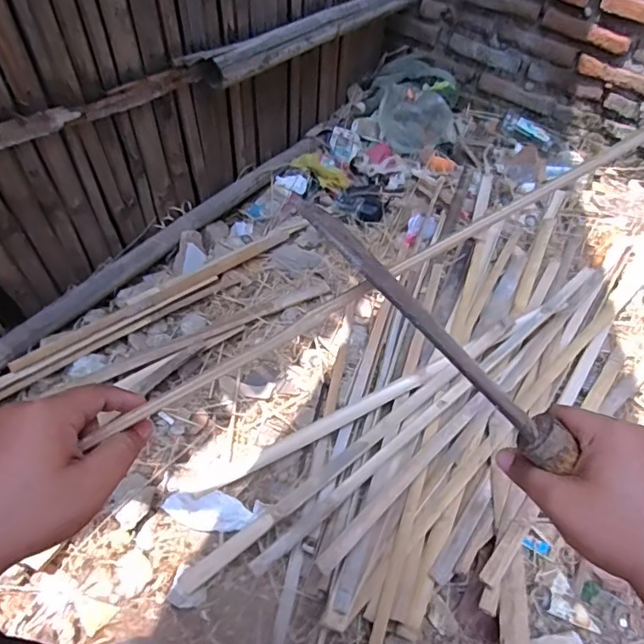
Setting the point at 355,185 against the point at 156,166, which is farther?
the point at 355,185

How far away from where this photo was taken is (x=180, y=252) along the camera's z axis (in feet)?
3.379

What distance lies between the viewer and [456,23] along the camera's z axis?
4.635 feet

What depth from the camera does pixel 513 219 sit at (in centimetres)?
121.4

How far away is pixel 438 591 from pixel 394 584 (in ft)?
0.249

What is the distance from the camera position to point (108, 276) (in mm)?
942

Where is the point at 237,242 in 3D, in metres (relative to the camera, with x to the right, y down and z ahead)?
(-0.179, -0.168, 1.100)

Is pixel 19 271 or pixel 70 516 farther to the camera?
pixel 19 271

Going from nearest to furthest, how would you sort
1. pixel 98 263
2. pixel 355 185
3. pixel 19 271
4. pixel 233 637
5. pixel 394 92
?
pixel 233 637, pixel 19 271, pixel 98 263, pixel 355 185, pixel 394 92

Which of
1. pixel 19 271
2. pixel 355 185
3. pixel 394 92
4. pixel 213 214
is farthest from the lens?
pixel 394 92

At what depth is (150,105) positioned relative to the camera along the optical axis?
91.9cm

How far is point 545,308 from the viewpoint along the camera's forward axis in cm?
94.5

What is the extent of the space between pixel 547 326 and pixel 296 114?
0.782m

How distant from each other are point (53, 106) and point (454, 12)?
3.654ft

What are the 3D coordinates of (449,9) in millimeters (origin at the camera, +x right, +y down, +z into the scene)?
(343, -843, 1404)

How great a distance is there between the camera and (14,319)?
88.6 cm

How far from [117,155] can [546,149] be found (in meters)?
1.055

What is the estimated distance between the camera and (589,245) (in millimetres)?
1172

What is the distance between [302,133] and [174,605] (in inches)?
42.66

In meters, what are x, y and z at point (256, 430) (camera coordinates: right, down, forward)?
(-0.109, 0.180, 0.865)

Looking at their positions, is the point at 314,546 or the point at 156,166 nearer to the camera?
the point at 314,546

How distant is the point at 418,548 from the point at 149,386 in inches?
18.61

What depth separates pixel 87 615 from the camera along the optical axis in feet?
2.236
